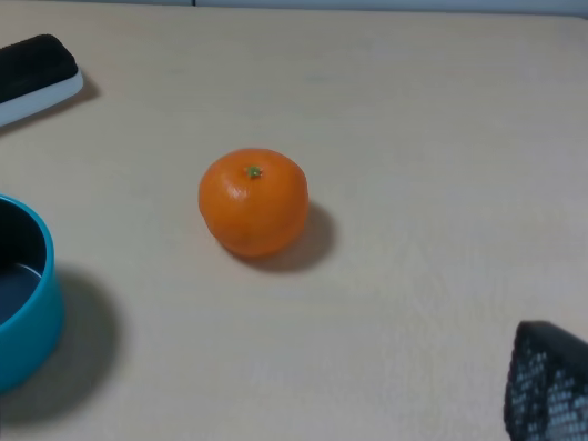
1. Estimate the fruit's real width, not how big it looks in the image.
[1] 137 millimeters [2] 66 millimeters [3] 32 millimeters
2
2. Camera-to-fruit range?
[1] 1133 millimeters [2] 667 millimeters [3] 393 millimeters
3
